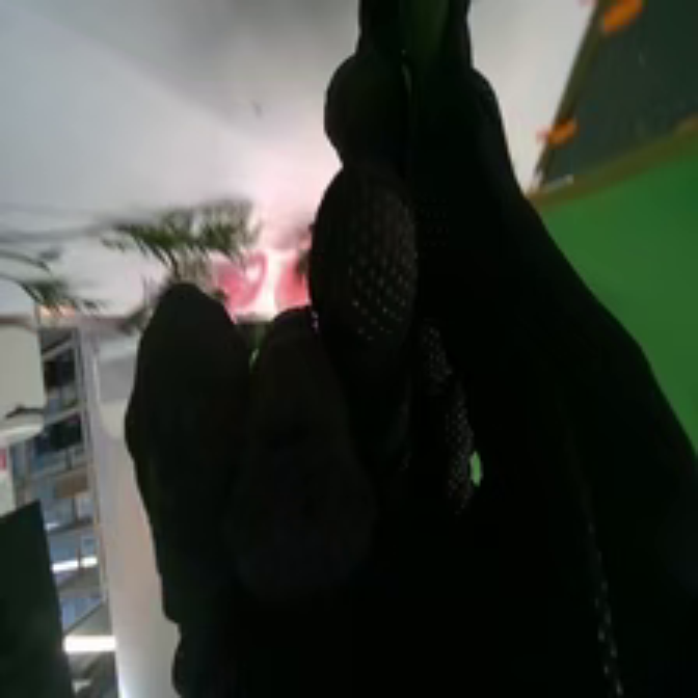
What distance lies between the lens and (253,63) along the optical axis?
4.29 inches

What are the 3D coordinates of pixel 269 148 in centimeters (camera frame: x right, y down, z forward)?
(-3.5, -4.7, 14.8)

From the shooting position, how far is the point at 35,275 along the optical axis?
0.174 metres

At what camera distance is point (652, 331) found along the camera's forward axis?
438 millimetres

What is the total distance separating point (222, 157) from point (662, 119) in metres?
0.332

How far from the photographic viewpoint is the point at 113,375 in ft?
8.586

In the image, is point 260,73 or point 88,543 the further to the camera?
point 88,543

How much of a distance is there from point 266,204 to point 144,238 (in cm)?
6.0

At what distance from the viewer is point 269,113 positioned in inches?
5.11

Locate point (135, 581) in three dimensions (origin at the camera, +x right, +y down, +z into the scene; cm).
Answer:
(-182.9, 111.2, 294.5)

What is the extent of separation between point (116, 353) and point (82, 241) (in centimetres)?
296.9

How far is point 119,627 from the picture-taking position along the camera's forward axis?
117.58 inches

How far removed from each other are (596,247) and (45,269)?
541mm

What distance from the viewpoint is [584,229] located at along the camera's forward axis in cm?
44.8

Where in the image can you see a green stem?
(422, 35)

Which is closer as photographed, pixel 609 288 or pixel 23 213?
pixel 23 213

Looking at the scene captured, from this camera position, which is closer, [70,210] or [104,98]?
[104,98]

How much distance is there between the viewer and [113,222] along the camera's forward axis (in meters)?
0.155
